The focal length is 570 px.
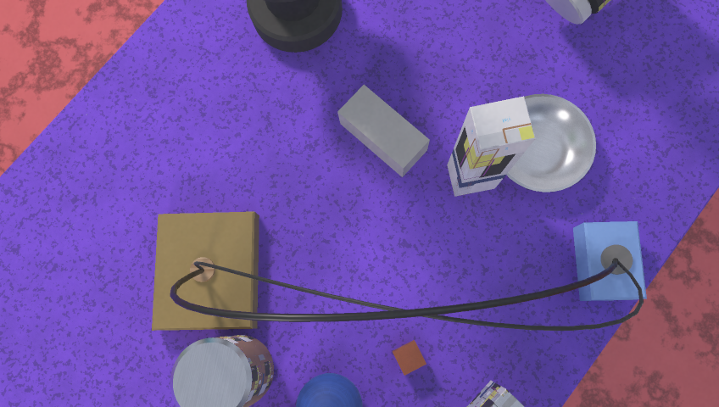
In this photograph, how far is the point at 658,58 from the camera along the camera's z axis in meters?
0.661

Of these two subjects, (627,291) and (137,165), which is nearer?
(627,291)

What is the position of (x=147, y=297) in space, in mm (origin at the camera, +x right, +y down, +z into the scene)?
(-235, 104, 632)

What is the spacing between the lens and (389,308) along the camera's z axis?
0.397 meters

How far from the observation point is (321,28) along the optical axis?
25.67 inches

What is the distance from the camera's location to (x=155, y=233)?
0.646 m

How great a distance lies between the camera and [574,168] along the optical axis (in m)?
0.625

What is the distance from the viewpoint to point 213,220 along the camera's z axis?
61.8 centimetres

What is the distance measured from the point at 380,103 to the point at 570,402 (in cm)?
113.0

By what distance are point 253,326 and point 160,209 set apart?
177mm

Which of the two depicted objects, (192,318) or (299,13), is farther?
(299,13)

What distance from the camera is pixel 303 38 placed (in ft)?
2.138

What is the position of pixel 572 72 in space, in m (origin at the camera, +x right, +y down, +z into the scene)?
(0.248, -0.152, 0.662)

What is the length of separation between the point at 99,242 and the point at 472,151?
431 mm

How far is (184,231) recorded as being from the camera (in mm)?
617

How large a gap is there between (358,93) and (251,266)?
22.1cm

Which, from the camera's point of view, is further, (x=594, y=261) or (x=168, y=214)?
(x=168, y=214)
